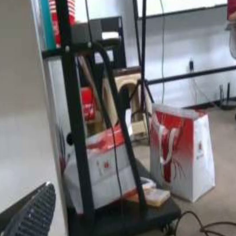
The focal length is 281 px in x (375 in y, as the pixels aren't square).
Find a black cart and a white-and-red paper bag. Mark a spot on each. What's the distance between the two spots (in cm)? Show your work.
Black cart: at (84, 177), depth: about 99.1 cm
White-and-red paper bag: at (181, 150), depth: about 126.7 cm
Gap in the image plane: about 38.4 cm
Depth gap = 126.7 - 99.1 = 27.6 cm
Distance = sqrt(gap in the image plane^2 + depth gap^2) = sqrt(38.4^2 + 27.6^2) = 47.3 cm
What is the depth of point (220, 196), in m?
1.302
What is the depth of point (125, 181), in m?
1.079
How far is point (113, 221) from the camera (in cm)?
104.1
